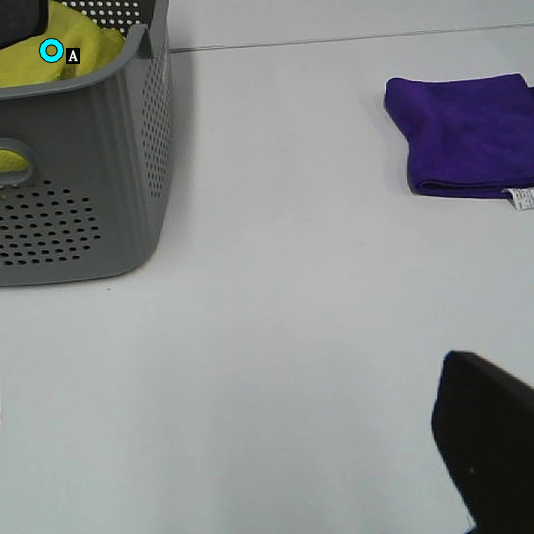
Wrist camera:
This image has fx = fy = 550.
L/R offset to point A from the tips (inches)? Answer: left by 4.9
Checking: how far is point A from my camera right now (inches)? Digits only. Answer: 16.7
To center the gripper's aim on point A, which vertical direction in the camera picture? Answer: up
